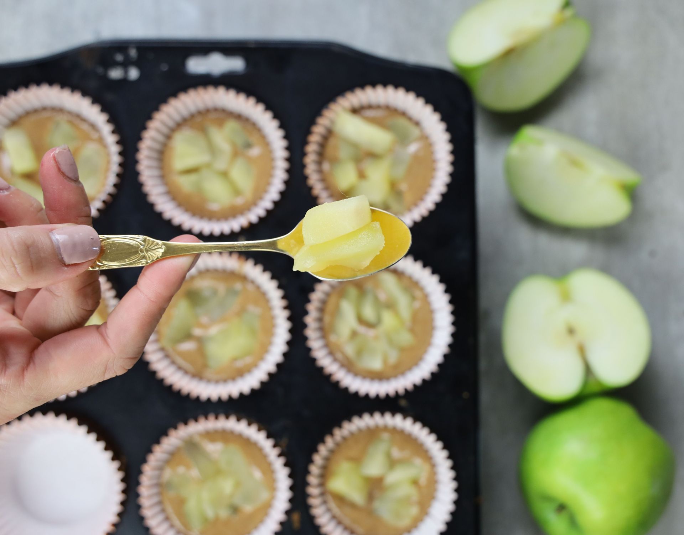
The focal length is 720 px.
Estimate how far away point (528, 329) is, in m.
0.330
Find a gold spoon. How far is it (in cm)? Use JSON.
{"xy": [283, 244], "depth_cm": 26.3}
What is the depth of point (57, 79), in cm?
33.6
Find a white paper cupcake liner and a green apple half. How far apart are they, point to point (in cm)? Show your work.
White paper cupcake liner: pixel (185, 112), depth: about 34.5 cm
Green apple half: pixel (574, 335), depth: about 32.8 cm
Gap across the image: about 21.0 cm
Depth gap = 34.5 - 32.8 = 1.7 cm
Total distance = sqrt(gap across the image^2 + depth gap^2) = sqrt(21.0^2 + 1.7^2) = 21.1 cm
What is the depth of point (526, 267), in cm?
37.8
